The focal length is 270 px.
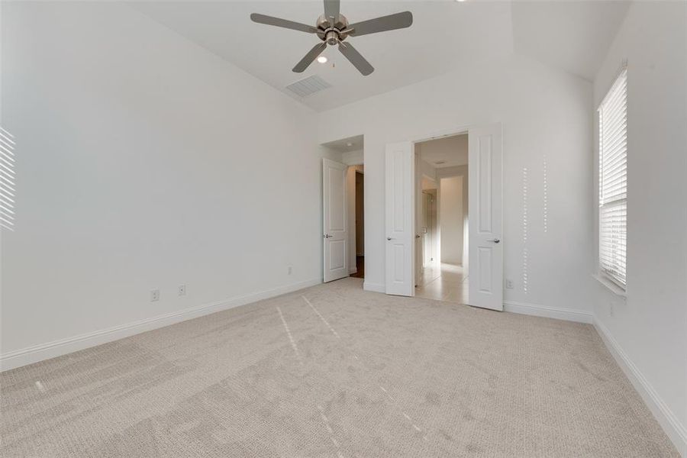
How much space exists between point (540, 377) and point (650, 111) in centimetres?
184

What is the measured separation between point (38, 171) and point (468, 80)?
15.4 ft

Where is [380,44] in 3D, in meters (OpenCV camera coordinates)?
(0.44, -2.18, 3.16)

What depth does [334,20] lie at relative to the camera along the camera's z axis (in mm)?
1988

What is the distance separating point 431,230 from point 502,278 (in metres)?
4.65

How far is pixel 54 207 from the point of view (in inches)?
87.8

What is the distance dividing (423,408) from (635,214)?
1.93 m

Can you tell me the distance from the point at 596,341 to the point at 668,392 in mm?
1274

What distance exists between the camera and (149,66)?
281 cm

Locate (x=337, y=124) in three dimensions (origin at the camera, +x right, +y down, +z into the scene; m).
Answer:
(-0.12, -1.92, 4.88)

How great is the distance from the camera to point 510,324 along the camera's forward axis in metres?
2.92

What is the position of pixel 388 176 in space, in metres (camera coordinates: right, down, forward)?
(0.72, -0.83, 4.22)

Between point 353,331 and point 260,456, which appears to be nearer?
point 260,456

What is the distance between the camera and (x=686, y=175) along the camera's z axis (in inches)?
50.1

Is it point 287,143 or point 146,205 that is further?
point 287,143

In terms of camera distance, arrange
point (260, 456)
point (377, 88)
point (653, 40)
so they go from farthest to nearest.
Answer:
point (377, 88), point (653, 40), point (260, 456)

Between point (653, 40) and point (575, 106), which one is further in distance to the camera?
point (575, 106)

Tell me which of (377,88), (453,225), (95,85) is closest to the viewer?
(95,85)

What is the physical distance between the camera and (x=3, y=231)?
6.61 ft

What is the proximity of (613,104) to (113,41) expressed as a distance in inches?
185

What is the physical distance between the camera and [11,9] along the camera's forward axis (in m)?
2.05

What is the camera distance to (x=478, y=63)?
11.7 feet

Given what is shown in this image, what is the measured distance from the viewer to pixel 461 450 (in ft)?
4.14
